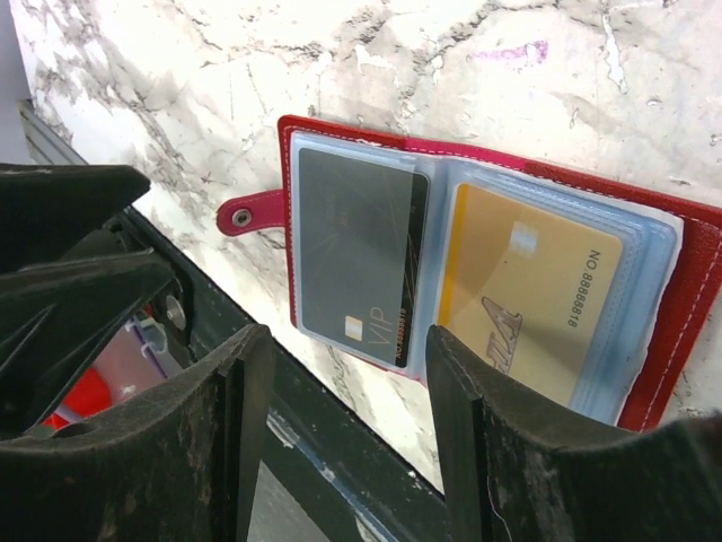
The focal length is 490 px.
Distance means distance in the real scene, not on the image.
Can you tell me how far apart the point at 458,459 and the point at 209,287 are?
0.940 ft

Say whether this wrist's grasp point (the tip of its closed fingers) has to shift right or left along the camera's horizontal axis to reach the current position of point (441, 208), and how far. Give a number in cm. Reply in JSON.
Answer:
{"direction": "right", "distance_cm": 3.1}

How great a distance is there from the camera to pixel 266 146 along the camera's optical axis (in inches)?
9.65

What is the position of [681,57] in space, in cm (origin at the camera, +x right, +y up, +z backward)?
(7.6, 5.1, -11.4)

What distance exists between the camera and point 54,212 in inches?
7.55

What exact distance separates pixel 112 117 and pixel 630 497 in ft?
1.398

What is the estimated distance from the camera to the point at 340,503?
0.307 meters

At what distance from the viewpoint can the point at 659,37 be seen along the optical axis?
0.380ft

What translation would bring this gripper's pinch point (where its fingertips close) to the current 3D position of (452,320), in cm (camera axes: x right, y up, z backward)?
(3.7, 0.2, -2.9)

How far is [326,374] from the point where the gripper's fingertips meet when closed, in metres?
0.132

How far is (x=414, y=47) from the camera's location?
6.53 inches

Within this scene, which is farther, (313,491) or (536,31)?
(313,491)

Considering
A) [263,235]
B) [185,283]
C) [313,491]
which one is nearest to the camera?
[263,235]

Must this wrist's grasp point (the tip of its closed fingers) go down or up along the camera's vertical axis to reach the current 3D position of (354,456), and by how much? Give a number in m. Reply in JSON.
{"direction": "down", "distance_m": 0.087}

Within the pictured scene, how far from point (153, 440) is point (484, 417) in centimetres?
5.0

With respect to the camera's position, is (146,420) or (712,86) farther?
(712,86)

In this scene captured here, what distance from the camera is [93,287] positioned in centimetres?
15.9

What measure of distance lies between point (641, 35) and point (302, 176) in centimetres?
11.8

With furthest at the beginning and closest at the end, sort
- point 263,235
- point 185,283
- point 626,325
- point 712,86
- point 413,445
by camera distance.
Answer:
point 185,283
point 263,235
point 413,445
point 626,325
point 712,86

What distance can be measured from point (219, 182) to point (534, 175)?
200 mm

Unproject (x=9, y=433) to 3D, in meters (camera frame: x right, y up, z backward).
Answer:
(-0.121, -0.056, -0.168)

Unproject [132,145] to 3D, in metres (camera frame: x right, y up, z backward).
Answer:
(-0.172, 0.095, -0.368)

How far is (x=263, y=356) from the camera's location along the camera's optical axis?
0.430 feet

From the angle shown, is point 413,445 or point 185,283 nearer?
point 413,445

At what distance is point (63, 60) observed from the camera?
418mm

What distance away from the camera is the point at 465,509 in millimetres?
89

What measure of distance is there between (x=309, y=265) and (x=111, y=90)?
0.262 m
